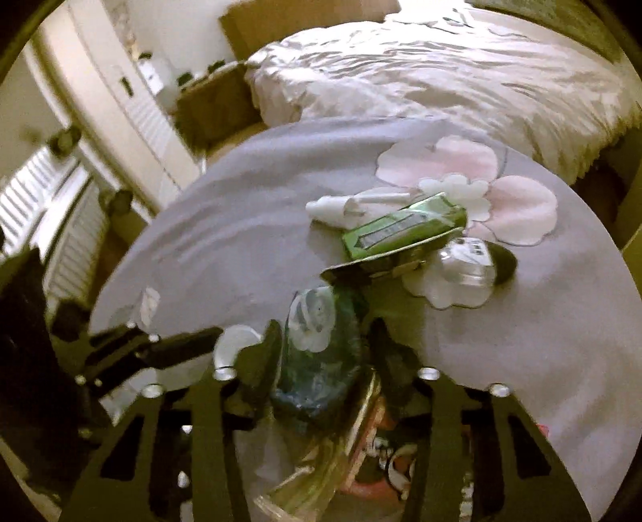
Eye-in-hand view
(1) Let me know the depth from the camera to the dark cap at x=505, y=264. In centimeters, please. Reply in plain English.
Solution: Depth: 11.8 cm.
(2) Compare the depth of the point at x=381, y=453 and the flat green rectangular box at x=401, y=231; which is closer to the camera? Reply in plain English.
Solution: The point at x=381, y=453.
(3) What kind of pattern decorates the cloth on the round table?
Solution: The cloth has large pink and white flowers on it.
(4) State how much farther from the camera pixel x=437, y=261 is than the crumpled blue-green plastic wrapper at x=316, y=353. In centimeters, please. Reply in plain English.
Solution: That's about 2.4 cm.
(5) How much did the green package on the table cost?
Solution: Can't tell from the photo
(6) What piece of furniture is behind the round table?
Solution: A bed
